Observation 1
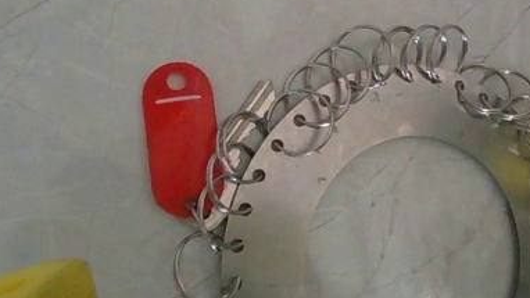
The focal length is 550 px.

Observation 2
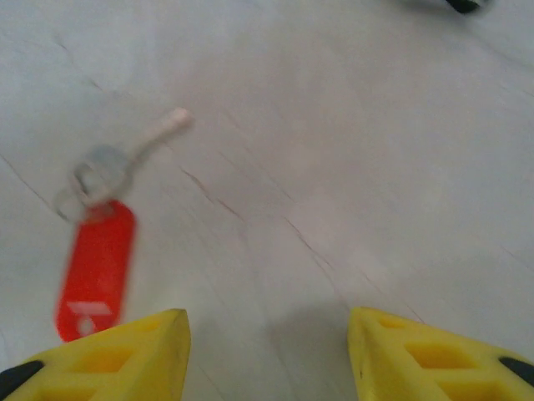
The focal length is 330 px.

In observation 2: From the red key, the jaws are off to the right as seen in the photo.
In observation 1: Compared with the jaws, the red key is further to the left in the image.
